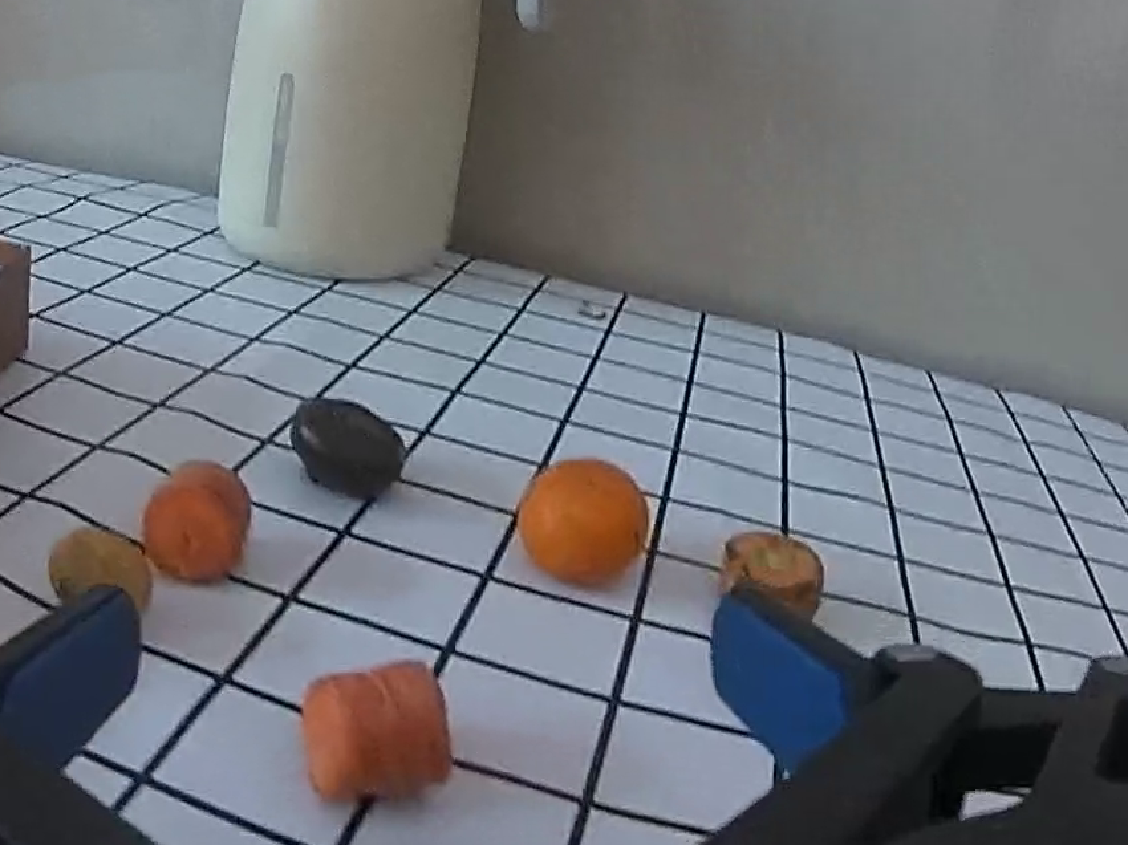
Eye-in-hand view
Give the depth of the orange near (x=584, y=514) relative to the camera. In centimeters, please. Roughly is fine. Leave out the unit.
29
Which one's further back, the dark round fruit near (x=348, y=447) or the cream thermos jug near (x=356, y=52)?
cream thermos jug
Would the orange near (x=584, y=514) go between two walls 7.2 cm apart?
Yes
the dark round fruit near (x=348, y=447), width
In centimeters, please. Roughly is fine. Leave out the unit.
4
